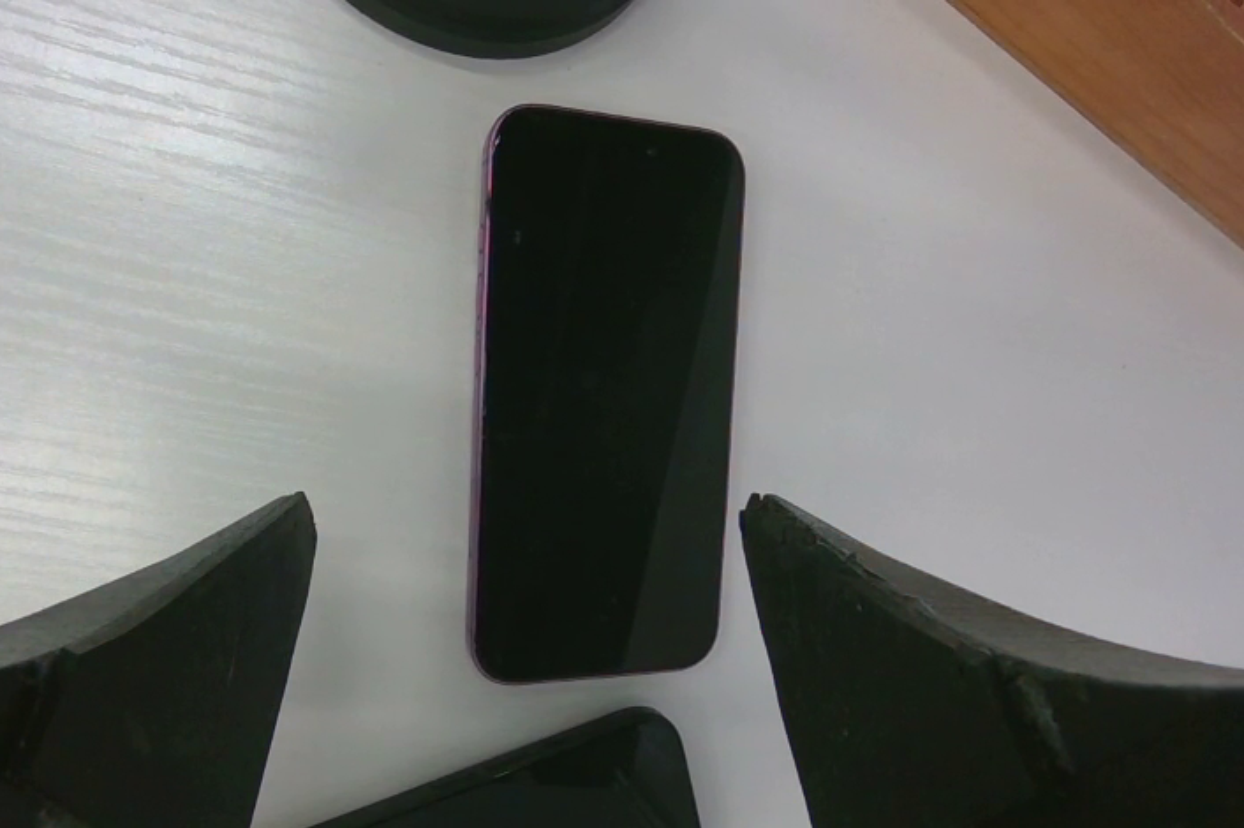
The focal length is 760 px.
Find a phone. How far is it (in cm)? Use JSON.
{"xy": [603, 379], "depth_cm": 19.8}
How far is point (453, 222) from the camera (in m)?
0.191
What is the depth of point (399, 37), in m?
0.185
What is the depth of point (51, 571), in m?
0.169
